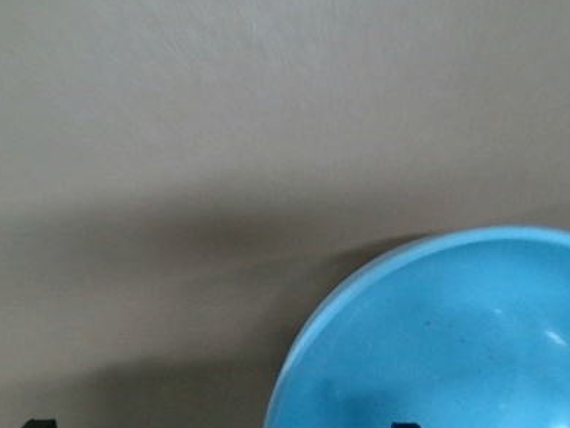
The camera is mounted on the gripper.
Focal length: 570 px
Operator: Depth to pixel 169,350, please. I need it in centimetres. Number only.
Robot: 20.1
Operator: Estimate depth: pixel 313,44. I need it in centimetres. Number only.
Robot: 18.9
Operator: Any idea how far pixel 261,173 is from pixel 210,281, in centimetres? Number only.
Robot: 4.2
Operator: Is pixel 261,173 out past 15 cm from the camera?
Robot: Yes
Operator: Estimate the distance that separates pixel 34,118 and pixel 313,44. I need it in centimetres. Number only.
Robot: 9.7
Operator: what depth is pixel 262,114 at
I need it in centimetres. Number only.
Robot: 19.1
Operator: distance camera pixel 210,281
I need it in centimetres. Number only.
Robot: 19.8
